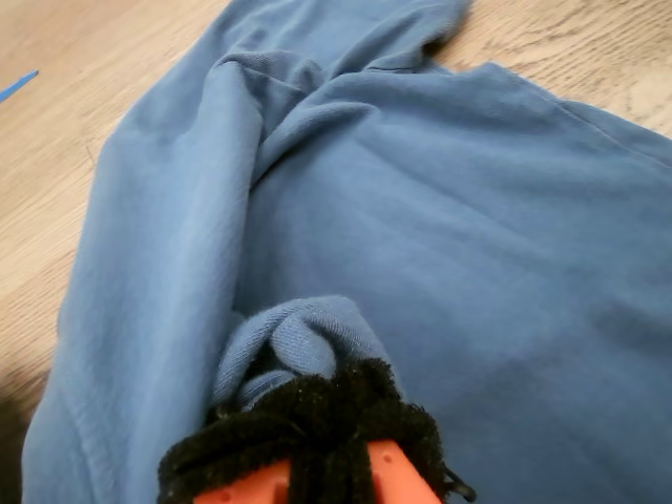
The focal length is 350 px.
* **depth to the spot at (229,126):** 18.1 centimetres
* **the spot at (237,319) vs the spot at (303,236) farther:** The spot at (303,236)
* **camera depth of the spot at (54,103):** 29.1 centimetres
* **the spot at (530,378) camera distance:** 11.7 centimetres
* **the spot at (333,459) or the spot at (630,353) farther away:** The spot at (630,353)
* **spatial distance the spot at (530,378) to the spot at (630,353):** 3.1 centimetres
* **the spot at (303,236) / the spot at (229,126) distance:** 7.0 centimetres
* **real distance the spot at (237,319) to the spot at (333,459):** 6.9 centimetres
